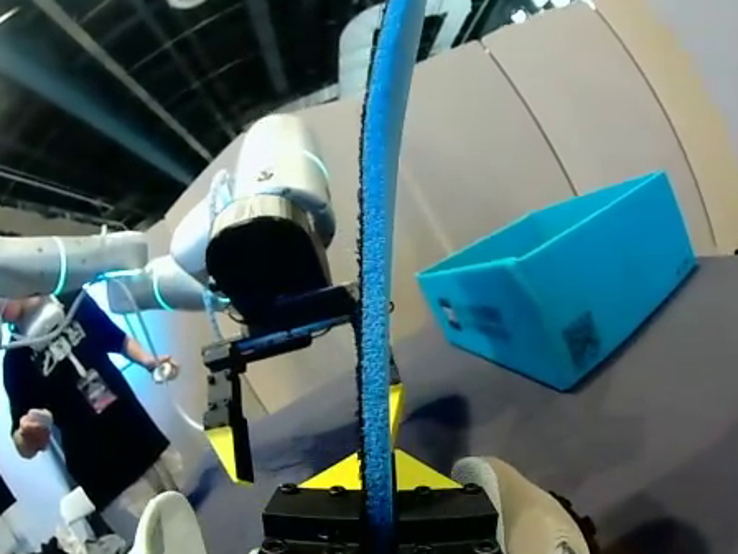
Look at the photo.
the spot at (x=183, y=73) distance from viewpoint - 383.6 cm
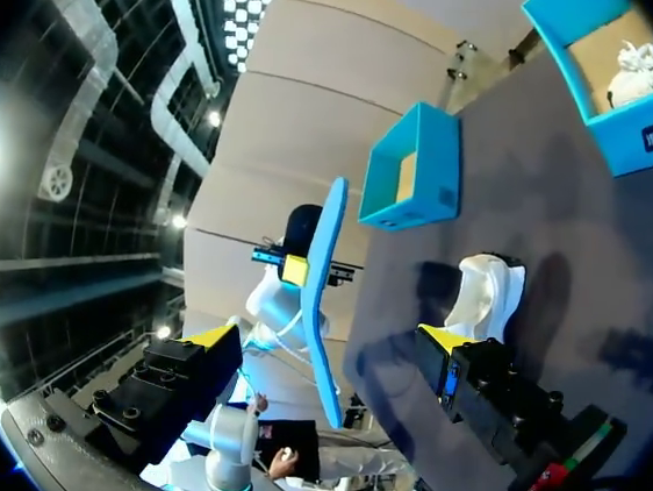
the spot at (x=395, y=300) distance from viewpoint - 76.0 cm
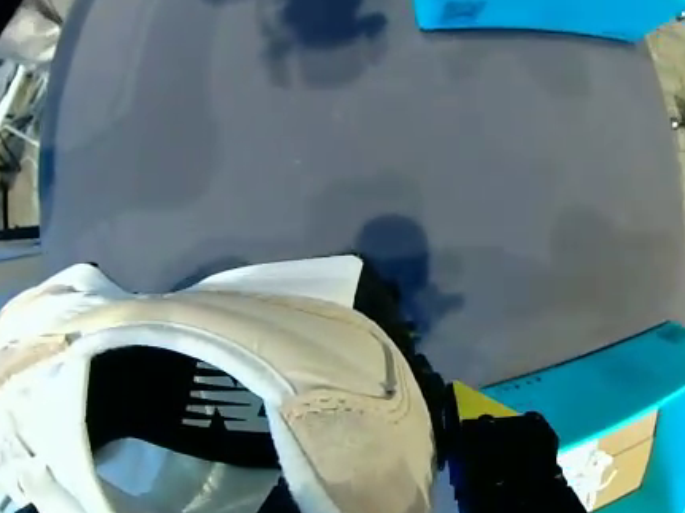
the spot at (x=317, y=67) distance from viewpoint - 31.5 cm
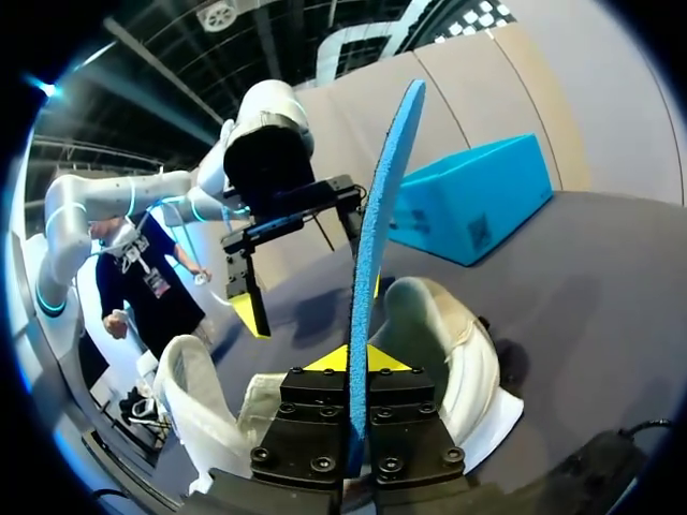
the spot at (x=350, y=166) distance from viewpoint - 162.7 cm
